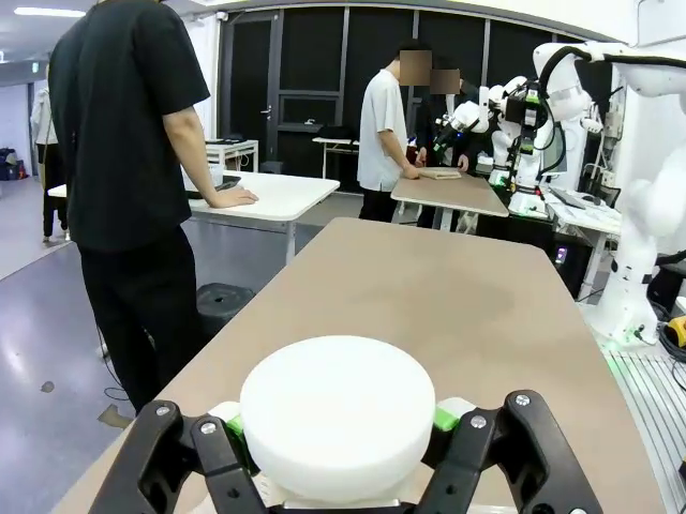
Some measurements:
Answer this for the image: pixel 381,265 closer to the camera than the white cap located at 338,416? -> No
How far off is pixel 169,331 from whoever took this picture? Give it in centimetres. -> About 106.4 centimetres from the camera.
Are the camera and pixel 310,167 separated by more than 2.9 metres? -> Yes
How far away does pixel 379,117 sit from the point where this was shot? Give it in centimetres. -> Roughly 210.5 centimetres from the viewpoint.
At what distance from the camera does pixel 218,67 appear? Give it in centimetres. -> Around 503.9 centimetres.
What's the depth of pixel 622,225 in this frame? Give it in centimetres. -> I'd say 78.0 centimetres.
